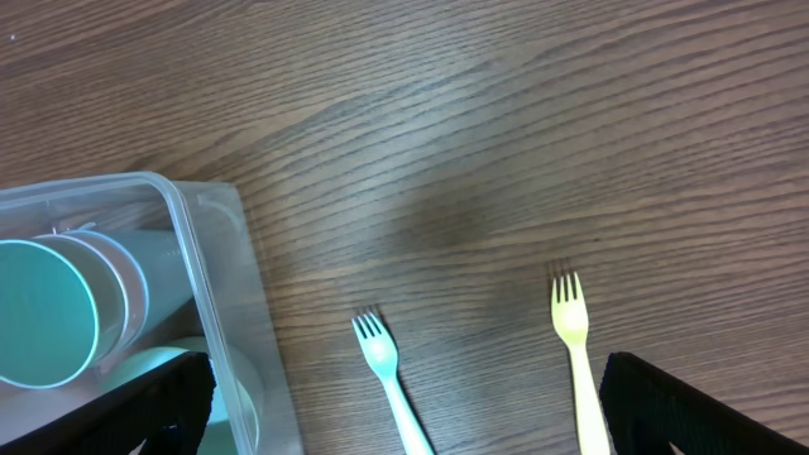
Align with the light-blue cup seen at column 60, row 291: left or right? left
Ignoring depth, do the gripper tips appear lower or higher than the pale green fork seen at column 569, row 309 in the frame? lower
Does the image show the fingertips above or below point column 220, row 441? above
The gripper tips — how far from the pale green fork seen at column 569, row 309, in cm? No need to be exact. 24
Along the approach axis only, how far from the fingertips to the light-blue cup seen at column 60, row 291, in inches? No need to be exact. 4
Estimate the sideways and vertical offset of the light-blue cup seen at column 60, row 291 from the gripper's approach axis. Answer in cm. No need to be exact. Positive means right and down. [-18, 5]
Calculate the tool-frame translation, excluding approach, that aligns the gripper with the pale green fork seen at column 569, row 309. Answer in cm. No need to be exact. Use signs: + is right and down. [12, 11]
